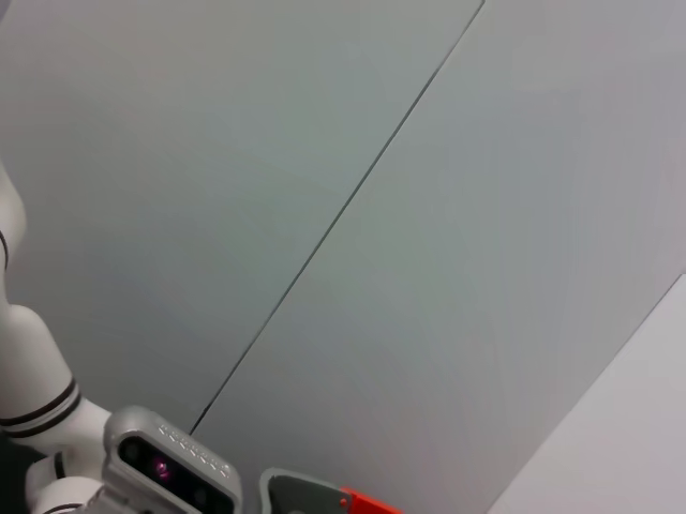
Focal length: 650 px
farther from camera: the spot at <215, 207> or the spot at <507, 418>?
the spot at <507, 418>

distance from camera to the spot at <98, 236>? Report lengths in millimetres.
727 millimeters

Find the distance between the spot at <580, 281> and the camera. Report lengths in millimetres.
807 millimeters

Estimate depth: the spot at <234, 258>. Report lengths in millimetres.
750 millimeters

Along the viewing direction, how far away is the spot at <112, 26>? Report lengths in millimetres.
666 millimeters

